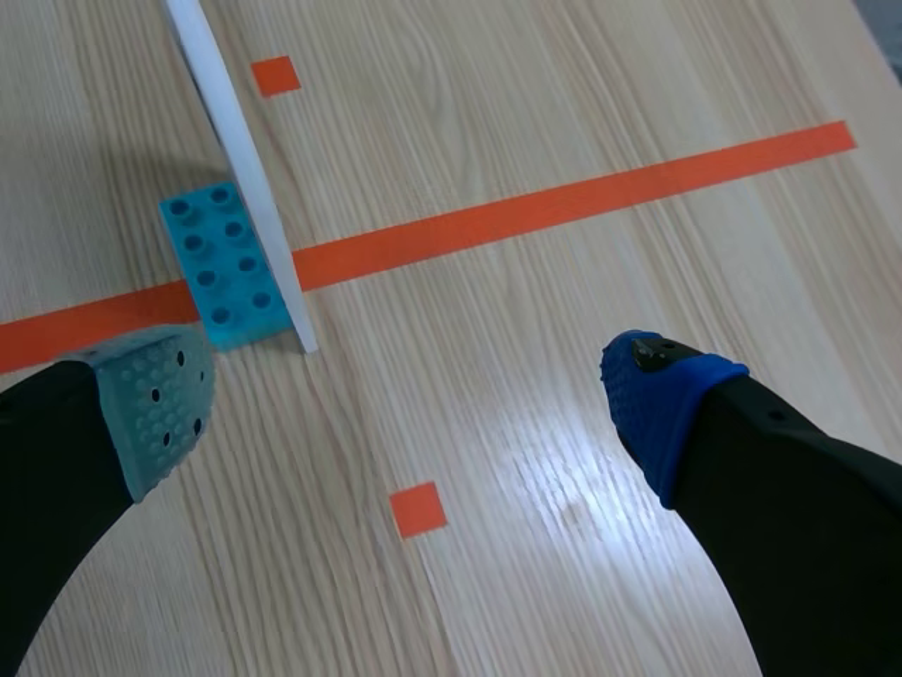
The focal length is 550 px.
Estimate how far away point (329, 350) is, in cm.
24.5
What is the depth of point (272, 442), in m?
0.23
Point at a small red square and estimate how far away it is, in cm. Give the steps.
Pixel: (417, 508)
Edge pixels: (394, 518), (440, 502)
Size in pixels = sqrt((440 - 394)**2 + (518 - 502)**2) = 49 px
Actual size ~ 2.0 cm
Depth = focal length * actual size / size in pixels = 550 * 2.0 / 49 = 22.4 cm
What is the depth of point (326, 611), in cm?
21.8
